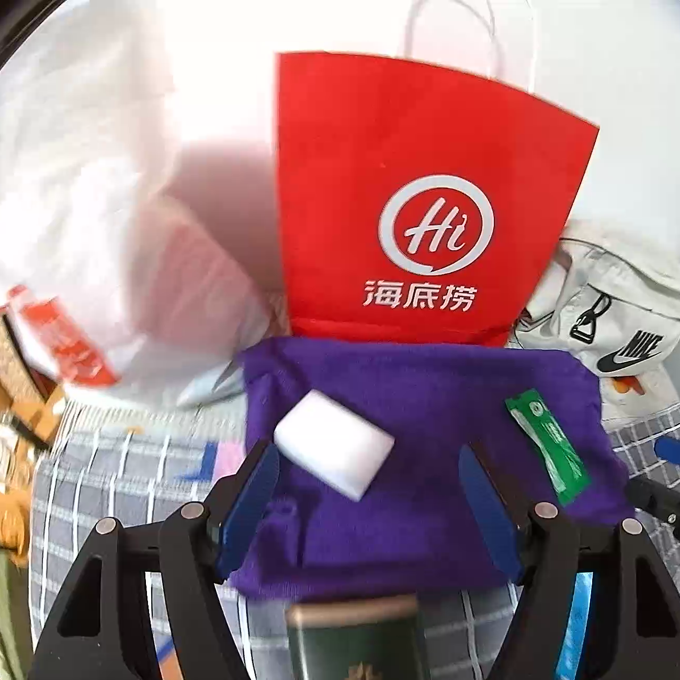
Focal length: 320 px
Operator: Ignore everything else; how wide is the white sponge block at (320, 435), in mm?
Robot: 80 millimetres
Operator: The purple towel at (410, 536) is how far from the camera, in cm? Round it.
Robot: 22 centimetres
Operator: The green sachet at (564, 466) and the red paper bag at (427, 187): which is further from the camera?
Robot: The green sachet
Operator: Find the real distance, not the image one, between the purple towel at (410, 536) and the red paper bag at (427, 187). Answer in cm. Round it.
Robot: 25 centimetres
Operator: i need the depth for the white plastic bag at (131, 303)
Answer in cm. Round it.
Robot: 14 centimetres
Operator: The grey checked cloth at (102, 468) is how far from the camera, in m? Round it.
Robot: 0.21 metres
